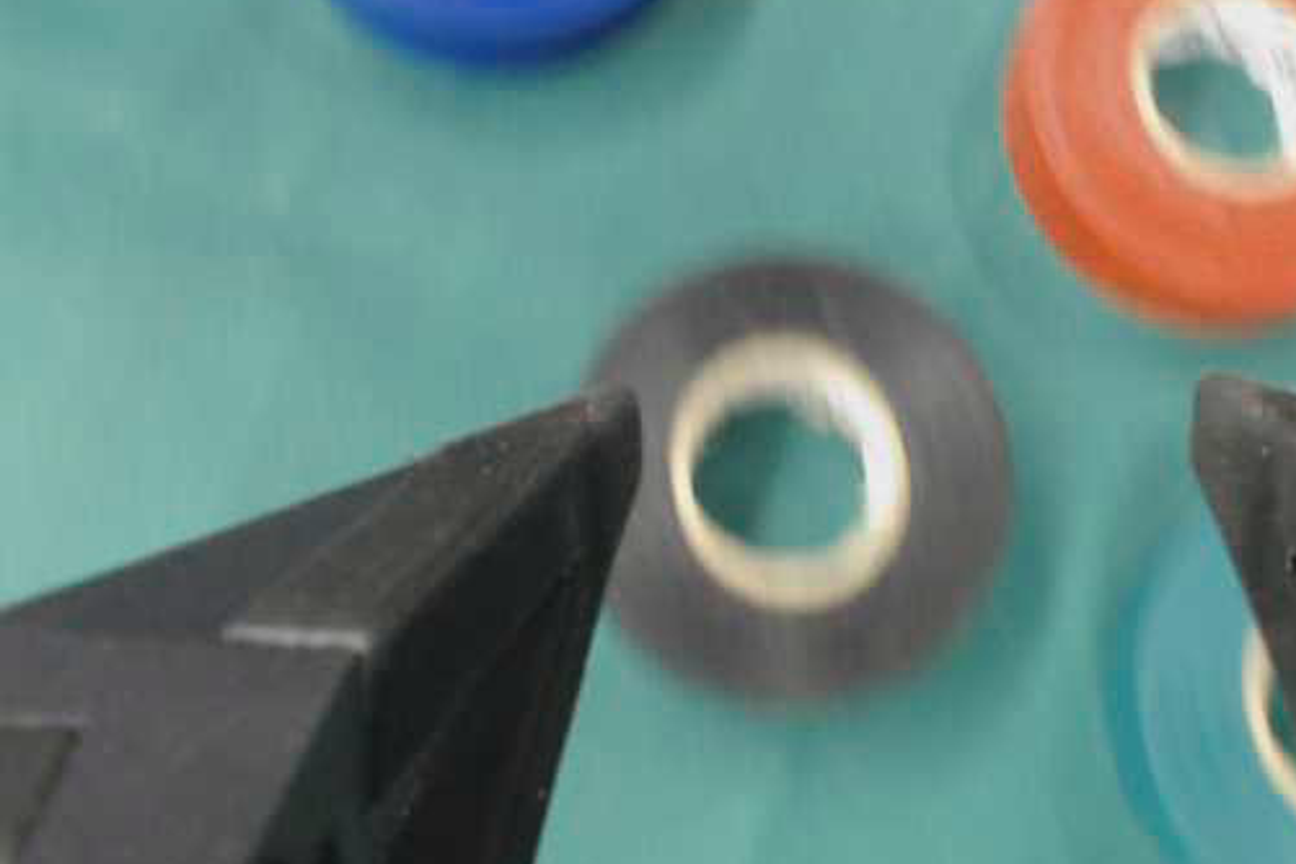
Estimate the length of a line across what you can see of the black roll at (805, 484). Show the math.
True span ≈ 6.9 cm
Edge pixels: (790, 261), (821, 697)
Apparent span = √((821 − 790)² + (697 − 261)²) = 437 px
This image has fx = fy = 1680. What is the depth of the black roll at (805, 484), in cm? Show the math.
Depth = focal length × true span ÷ apparent span = 1680 × 6.9 ÷ 437 = 26.5 cm
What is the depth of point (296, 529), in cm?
10.8
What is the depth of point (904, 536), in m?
0.26
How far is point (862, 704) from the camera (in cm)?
27.1
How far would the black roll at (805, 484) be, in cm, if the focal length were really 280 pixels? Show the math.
Depth = focal length × true span ÷ apparent span = 280 × 6.9 ÷ 437 = 4.4 cm
